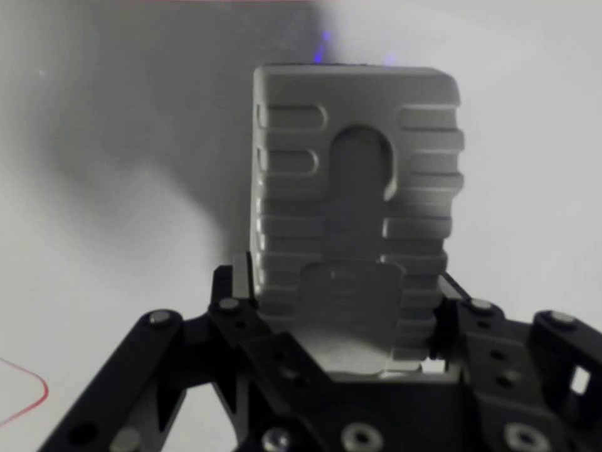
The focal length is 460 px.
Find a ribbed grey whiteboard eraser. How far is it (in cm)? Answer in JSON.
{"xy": [357, 135], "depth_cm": 12.1}
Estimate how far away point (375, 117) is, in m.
0.12
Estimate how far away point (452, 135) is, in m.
0.12
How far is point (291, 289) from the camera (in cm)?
13.1
